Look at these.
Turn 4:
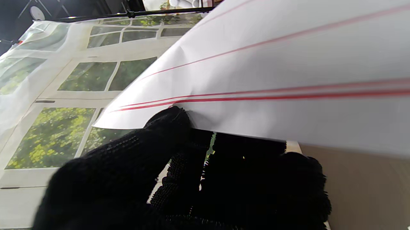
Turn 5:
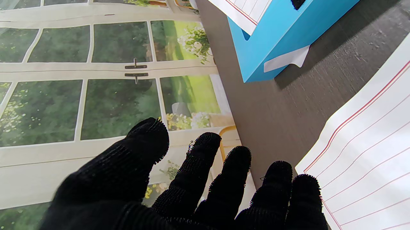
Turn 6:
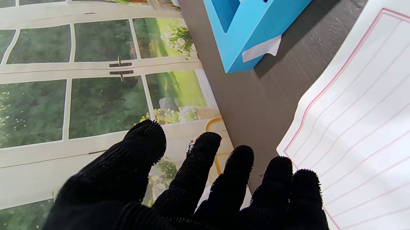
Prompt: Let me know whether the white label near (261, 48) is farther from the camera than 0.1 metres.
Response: yes

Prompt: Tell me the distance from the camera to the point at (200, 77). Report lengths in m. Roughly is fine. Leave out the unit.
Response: 0.61

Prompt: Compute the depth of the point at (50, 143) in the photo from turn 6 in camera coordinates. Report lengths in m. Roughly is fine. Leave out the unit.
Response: 0.40

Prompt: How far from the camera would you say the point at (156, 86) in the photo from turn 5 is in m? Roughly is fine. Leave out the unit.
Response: 0.54

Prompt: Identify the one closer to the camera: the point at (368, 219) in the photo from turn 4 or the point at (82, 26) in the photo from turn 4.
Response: point at (368, 219) in the photo from turn 4

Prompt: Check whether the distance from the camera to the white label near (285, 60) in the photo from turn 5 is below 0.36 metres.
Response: yes

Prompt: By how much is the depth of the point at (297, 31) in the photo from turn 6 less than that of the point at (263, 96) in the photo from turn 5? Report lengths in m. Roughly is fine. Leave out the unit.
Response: 0.13

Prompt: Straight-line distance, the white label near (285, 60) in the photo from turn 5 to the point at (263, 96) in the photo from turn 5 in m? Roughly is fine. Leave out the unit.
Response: 0.11

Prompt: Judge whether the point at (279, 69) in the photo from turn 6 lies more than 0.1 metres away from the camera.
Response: yes

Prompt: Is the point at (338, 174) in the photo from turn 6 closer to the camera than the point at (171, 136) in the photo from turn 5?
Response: yes

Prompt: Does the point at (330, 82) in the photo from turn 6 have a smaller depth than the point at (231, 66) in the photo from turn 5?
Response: yes

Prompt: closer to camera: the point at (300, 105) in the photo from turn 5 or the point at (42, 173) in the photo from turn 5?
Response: point at (300, 105) in the photo from turn 5

